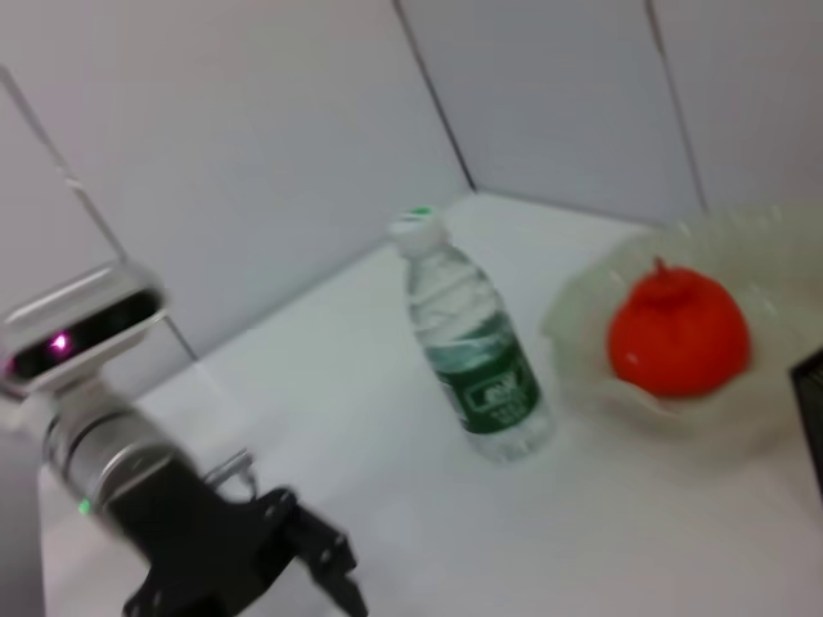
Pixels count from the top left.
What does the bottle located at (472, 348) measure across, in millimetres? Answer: Close to 60 mm.
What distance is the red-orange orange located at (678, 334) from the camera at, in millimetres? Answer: Somewhere near 483 mm.
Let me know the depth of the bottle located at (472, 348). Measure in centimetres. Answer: About 48.2 cm.
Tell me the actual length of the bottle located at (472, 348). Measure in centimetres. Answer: About 18.3 cm.
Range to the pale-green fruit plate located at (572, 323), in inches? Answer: 21.6 in or so.
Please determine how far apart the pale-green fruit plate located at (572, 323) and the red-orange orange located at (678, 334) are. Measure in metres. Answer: Straight line: 0.084 m.
